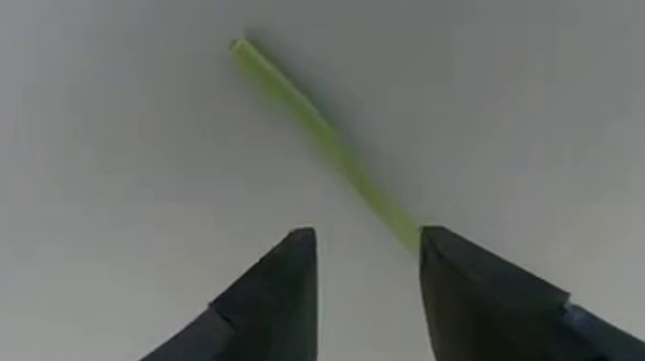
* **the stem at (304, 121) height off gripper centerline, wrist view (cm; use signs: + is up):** +2
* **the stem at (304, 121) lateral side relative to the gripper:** left
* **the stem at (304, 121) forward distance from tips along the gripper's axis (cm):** 2
